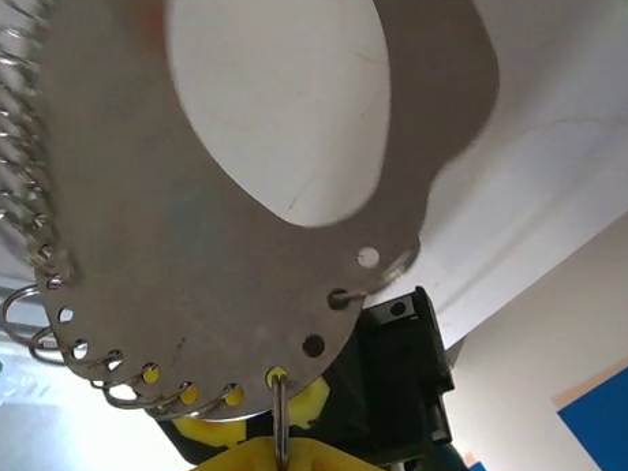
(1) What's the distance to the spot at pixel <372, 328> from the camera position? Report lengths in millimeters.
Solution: 195 mm
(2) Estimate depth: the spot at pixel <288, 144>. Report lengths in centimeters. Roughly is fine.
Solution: 33 cm
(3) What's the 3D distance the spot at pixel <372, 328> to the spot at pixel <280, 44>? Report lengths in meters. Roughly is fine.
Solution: 0.16 m
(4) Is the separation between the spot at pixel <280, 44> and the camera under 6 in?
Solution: No
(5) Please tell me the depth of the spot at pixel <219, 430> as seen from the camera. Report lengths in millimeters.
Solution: 161 mm
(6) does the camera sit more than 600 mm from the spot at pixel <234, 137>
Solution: No
